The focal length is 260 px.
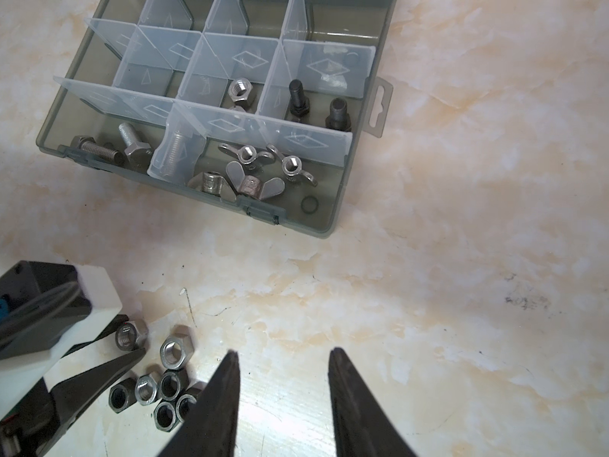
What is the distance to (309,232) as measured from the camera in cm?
18.0

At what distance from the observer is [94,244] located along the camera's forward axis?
10.00 inches

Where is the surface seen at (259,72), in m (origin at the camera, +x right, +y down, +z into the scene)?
(-0.043, -0.139, 0.237)

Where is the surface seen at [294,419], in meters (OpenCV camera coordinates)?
(-0.009, 0.137, 0.203)

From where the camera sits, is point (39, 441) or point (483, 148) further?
point (483, 148)

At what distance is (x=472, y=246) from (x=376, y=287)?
7.7 cm

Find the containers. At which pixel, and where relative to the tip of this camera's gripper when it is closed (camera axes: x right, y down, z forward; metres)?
(205,67), offset (-0.081, -0.183, 0.125)

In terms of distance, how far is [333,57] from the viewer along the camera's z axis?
19.8 centimetres

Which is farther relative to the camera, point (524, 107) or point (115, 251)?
point (115, 251)

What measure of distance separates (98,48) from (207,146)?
0.530 feet

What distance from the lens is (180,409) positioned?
8.03 inches

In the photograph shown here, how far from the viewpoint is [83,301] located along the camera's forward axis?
0.121 meters

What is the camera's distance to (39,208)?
273 mm

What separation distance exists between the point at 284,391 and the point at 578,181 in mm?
266

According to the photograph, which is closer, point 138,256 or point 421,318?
point 421,318

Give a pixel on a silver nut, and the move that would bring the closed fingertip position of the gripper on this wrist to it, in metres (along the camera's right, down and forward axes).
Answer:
(240, 90), offset (-0.057, -0.178, 0.157)

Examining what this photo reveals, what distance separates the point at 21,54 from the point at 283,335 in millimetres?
509

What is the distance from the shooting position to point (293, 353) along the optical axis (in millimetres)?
211

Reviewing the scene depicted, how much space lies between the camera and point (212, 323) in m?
0.223
